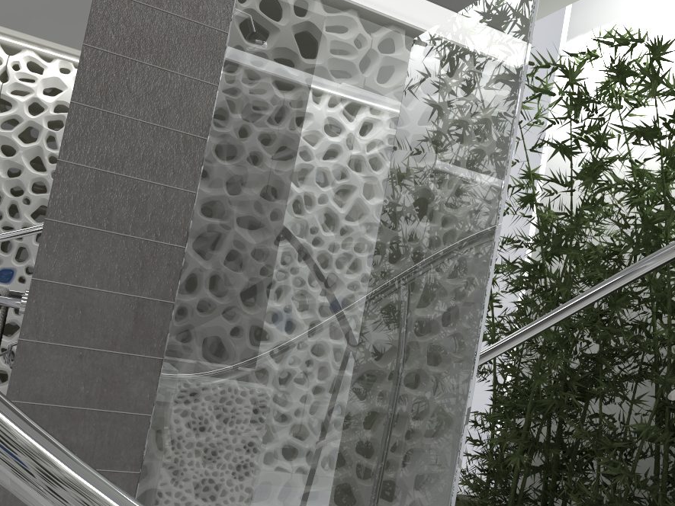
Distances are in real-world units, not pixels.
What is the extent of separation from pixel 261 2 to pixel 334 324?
0.83m

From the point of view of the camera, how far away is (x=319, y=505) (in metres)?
1.74

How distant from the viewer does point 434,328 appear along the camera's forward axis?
1.89 m

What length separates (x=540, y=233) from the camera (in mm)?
4108

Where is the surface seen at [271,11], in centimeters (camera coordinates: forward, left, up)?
(171, 16, 60)

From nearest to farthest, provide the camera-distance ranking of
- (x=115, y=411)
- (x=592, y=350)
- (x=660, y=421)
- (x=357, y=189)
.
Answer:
1. (x=115, y=411)
2. (x=357, y=189)
3. (x=660, y=421)
4. (x=592, y=350)

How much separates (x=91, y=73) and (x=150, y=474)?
3.04 feet

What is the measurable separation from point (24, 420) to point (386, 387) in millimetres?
1278

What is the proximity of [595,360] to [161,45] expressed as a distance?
12.0 ft

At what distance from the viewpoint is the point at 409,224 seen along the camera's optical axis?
1858 mm

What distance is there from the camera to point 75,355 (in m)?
1.52

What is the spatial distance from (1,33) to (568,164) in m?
4.99

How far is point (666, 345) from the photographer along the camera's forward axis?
13.6 ft

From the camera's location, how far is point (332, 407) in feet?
5.78

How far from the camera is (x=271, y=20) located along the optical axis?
1708 millimetres

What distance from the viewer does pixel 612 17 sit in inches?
237

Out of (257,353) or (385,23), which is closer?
(257,353)

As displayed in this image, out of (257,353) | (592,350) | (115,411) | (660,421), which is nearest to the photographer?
(115,411)

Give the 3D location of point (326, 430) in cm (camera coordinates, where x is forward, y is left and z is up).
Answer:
(175, 3, -46)

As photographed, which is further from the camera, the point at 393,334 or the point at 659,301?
the point at 659,301

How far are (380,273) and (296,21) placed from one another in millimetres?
687

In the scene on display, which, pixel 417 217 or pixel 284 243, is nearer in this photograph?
pixel 284 243

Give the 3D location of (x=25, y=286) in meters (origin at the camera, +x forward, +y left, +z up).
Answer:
(5.72, 2.61, -0.28)
